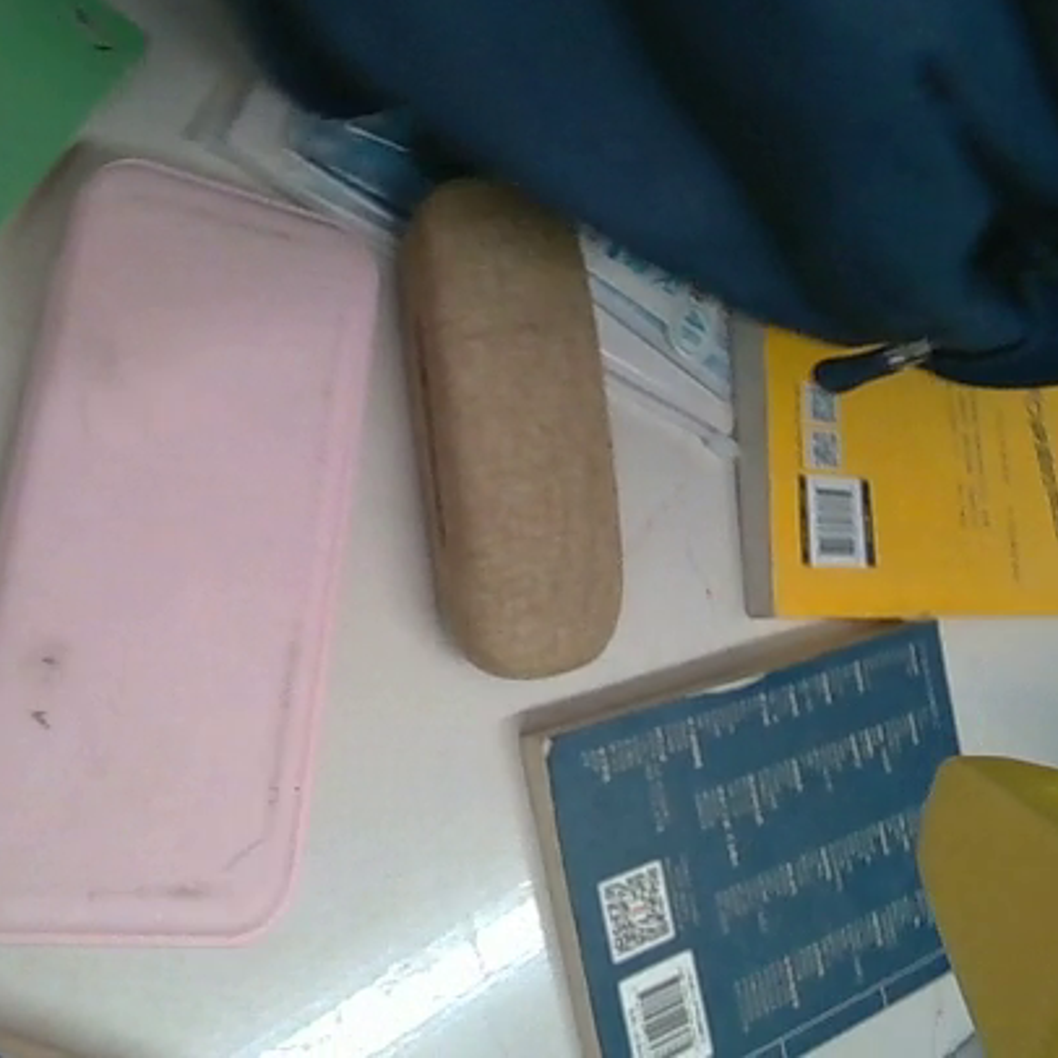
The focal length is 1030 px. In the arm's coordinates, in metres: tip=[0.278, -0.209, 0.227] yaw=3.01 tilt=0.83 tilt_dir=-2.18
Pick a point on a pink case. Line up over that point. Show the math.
Pink case: at (136, 725)
Where the gripper would land: (122, 753)
Offset right in the picture ~ 0.003 m
Offset up in the picture ~ 0.006 m
Picture right, in the arm's axes = (cos(yaw), sin(yaw)) = (cos(3.01), sin(3.01)) = (-0.991, 0.131)
Picture up, in the arm's axes = (-sin(yaw), cos(yaw)) = (-0.131, -0.991)
Move = offset right * picture right + offset up * picture up = 0.003 * (-0.991, 0.131) + 0.006 * (-0.131, -0.991) = (-0.004, -0.006) m
New position = tip + move = (0.278, -0.209) + (-0.004, -0.006) = (0.274, -0.215) m
Distance to move = sqrt((-0.004)**2 + (-0.006)**2) = 0.007 m
Already lined up (within 0.02 m)? 0.007 < 0.02, so yes
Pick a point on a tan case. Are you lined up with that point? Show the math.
Tan case: at (496, 300)
Where the gripper would land: (122, 753)
Offset right in the picture ~ 0.101 m
Offset up in the picture ~ 0.131 m
Picture right, in the arm's axes = (cos(yaw), sin(yaw)) = (cos(3.01), sin(3.01)) = (-0.991, 0.131)
Picture up, in the arm's axes = (-sin(yaw), cos(yaw)) = (-0.131, -0.991)
Move = offset right * picture right + offset up * picture up = 0.101 * (-0.991, 0.131) + 0.131 * (-0.131, -0.991) = (-0.117, -0.117) m
New position = tip + move = (0.278, -0.209) + (-0.117, -0.117) = (0.161, -0.326) m
Distance to move = sqrt((-0.117)**2 + (-0.117)**2) = 0.165 m
Lined up (within 0.02 m)? 0.165 >= 0.02, so no
